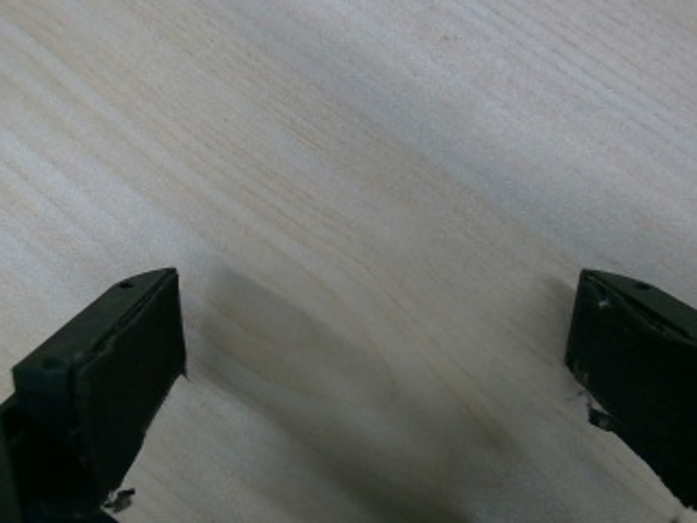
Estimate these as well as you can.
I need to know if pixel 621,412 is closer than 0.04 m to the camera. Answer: no
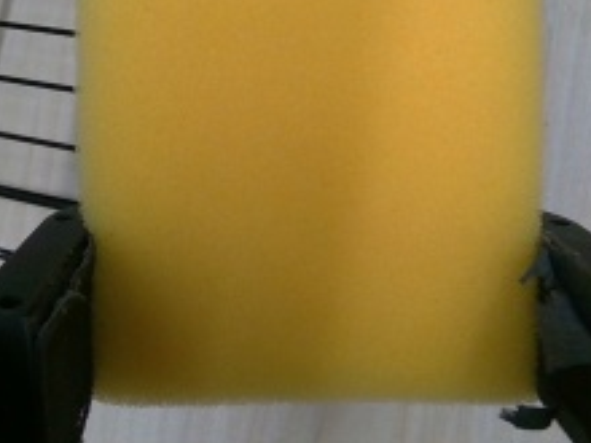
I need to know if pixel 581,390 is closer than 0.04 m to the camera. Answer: no
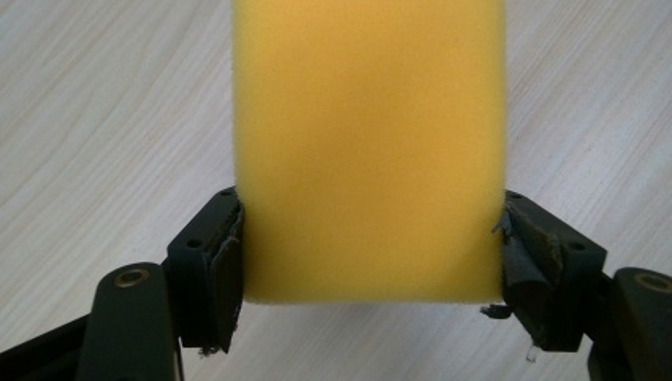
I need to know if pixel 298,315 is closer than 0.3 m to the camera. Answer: yes
